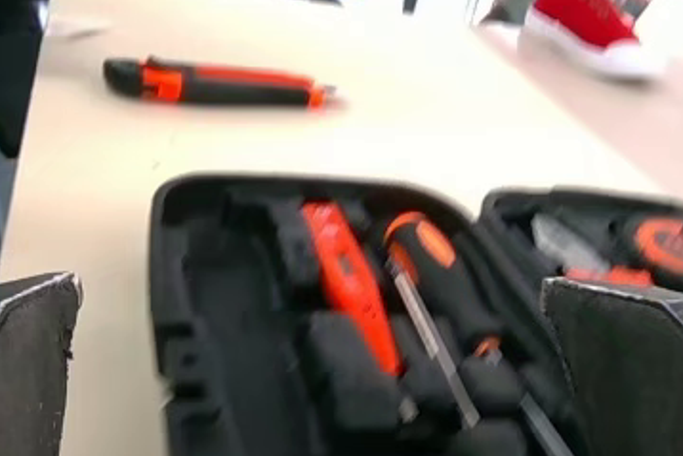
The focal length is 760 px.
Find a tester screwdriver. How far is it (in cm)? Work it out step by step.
Location: (161, 81)
Endpoints: (104, 74), (330, 98)
Apparent size = √((330 − 104)² + (98 − 74)²) = 227 px
True size ≈ 14.7 cm
Depth = focal length × true size ÷ apparent size = 760 × 14.7 ÷ 227 = 49.2 cm
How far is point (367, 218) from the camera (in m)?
0.33
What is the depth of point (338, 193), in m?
0.34
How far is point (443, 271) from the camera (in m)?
0.30
